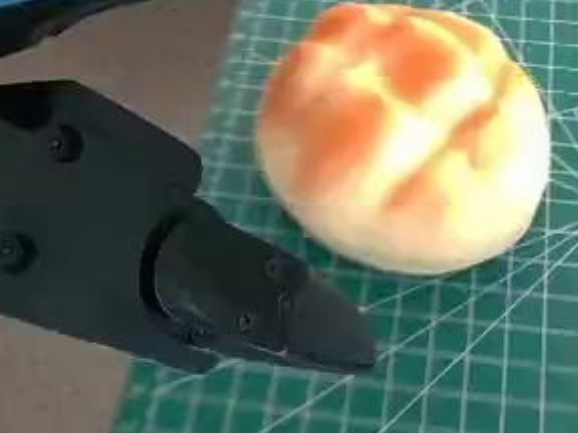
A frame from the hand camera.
<question>What does the bun measure across?</question>
<answer>72 mm</answer>
<question>Compute the depth of the bun in camera coordinates.</question>
<answer>180 mm</answer>
